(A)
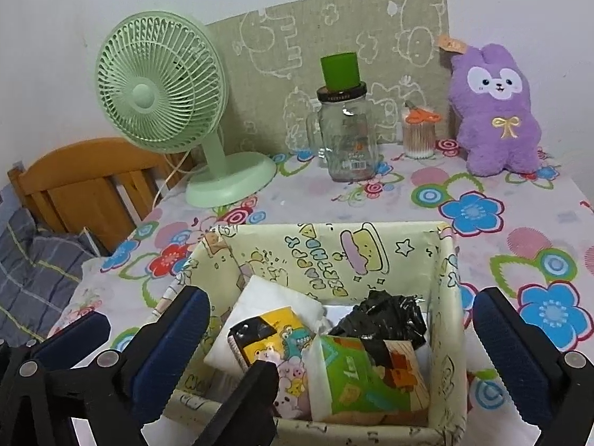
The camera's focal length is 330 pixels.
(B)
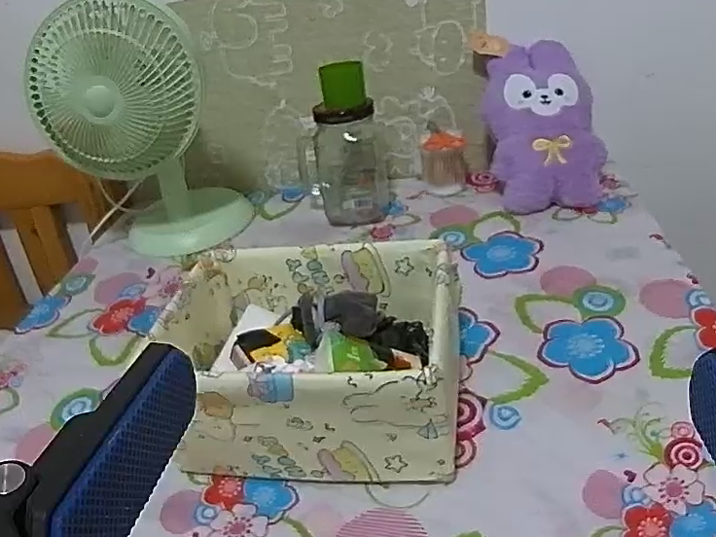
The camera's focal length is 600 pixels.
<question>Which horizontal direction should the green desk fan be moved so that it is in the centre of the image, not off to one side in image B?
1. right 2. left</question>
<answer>1.</answer>
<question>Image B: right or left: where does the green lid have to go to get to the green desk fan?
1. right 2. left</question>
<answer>2.</answer>
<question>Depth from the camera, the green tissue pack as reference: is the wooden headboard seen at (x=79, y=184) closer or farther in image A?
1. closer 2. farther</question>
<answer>2.</answer>
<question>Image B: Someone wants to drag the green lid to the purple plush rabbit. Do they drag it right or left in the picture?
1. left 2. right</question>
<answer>2.</answer>
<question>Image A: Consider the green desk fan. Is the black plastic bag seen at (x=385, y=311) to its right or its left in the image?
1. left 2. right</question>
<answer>2.</answer>
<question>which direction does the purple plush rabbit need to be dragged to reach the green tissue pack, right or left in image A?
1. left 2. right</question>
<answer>1.</answer>
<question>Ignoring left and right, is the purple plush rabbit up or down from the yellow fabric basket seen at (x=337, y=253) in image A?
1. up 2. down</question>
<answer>1.</answer>
